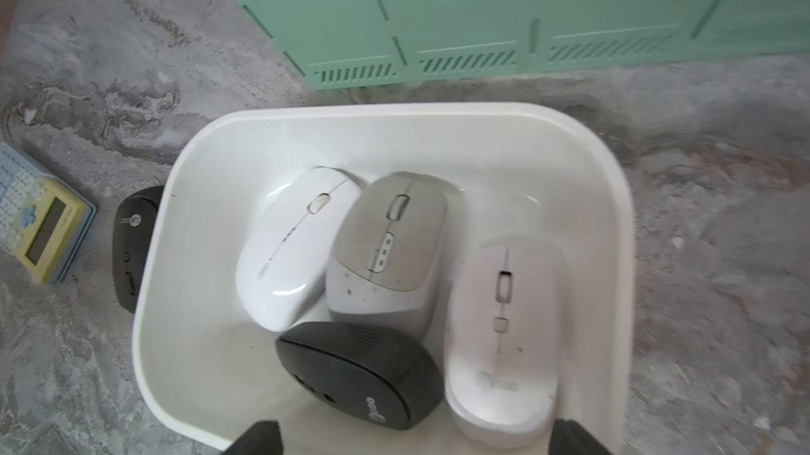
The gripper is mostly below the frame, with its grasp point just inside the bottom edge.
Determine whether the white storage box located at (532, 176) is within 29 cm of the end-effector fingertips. yes
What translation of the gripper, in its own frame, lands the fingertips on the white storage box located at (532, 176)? right by 6.3 cm / up by 4.1 cm / forward by 12.0 cm
